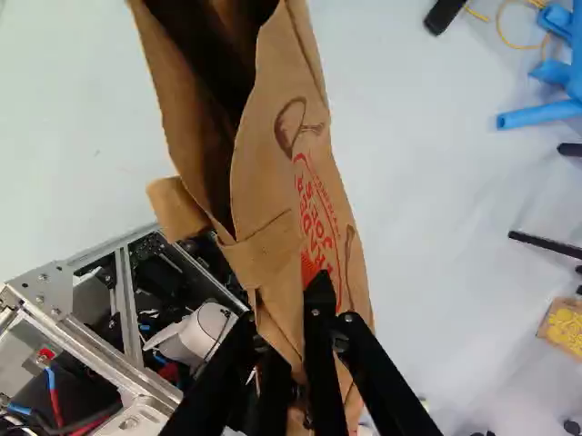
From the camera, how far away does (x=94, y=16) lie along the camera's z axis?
577 millimetres

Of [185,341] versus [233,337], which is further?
[185,341]

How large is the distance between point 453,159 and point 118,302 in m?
0.965

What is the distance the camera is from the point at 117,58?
611 mm

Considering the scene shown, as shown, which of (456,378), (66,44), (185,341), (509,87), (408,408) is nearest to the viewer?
(408,408)

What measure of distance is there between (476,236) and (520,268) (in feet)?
0.901

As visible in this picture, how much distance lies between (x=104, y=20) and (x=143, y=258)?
0.723 meters

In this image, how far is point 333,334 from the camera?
121 mm

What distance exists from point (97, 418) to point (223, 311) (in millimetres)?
207

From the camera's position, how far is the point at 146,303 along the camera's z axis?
0.435 m

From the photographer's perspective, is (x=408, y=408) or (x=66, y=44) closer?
(x=408, y=408)

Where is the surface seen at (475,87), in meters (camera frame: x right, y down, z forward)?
(0.570, -0.453, 0.690)

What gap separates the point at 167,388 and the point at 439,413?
1.468 m

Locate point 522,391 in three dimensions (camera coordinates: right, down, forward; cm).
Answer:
(119.2, 88.6, 110.6)

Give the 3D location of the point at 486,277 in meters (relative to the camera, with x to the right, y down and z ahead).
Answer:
(0.774, 0.211, 0.887)

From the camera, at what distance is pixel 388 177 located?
0.754 m

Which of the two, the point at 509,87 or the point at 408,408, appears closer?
the point at 408,408

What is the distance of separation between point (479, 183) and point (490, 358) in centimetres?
86.9

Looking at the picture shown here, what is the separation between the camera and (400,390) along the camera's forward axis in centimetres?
8.8

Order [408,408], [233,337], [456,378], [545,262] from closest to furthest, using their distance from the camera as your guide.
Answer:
[408,408], [233,337], [545,262], [456,378]

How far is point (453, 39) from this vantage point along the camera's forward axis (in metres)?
0.650

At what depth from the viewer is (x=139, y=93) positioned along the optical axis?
2.098 feet

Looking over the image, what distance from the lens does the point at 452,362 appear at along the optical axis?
101.3 centimetres
